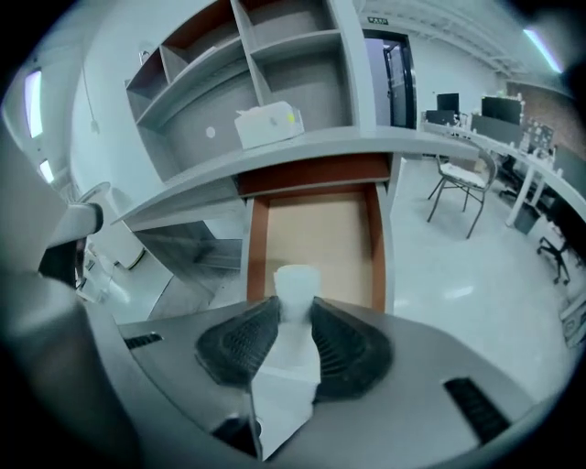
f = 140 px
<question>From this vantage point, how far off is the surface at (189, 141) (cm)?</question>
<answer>48.3</answer>
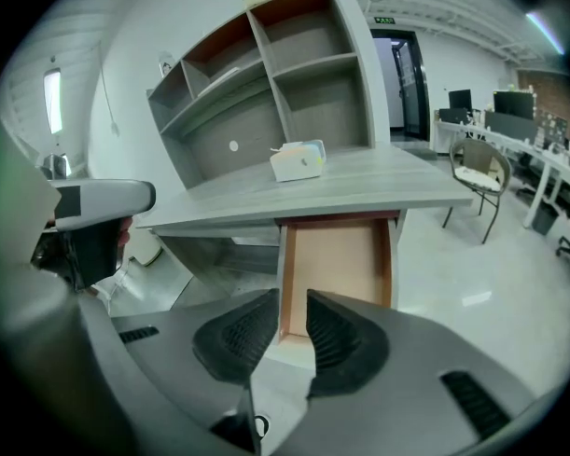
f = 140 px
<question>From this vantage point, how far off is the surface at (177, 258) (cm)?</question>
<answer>61.6</answer>
